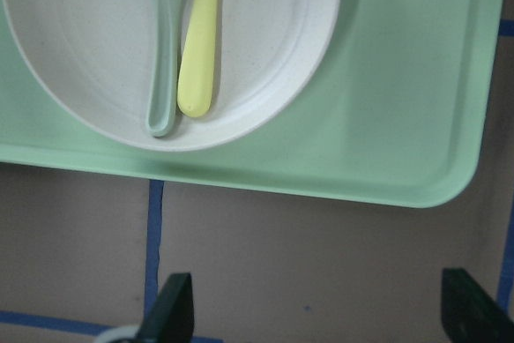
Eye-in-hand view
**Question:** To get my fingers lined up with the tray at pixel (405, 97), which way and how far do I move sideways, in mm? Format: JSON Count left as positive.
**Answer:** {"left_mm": -59}

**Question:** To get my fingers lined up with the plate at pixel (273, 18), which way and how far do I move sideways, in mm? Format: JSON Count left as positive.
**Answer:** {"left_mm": 19}

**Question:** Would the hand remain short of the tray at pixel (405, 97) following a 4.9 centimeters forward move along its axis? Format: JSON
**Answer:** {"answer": true}

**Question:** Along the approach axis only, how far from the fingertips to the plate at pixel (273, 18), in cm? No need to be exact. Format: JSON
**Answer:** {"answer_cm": 9}

